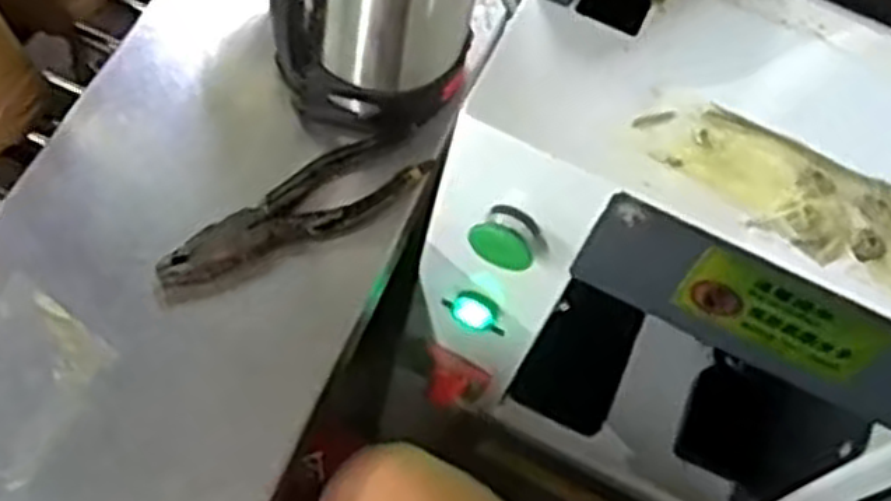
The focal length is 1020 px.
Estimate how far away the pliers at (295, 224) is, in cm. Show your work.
Edges: (163, 291), (409, 137)
True size across the line of sight ≈ 18.3 cm
Size in the image = √((409 - 163)² + (291 - 137)²) = 290 px
Depth = focal length × true size / size in the image = 1020 × 18.3 / 290 = 64.4 cm
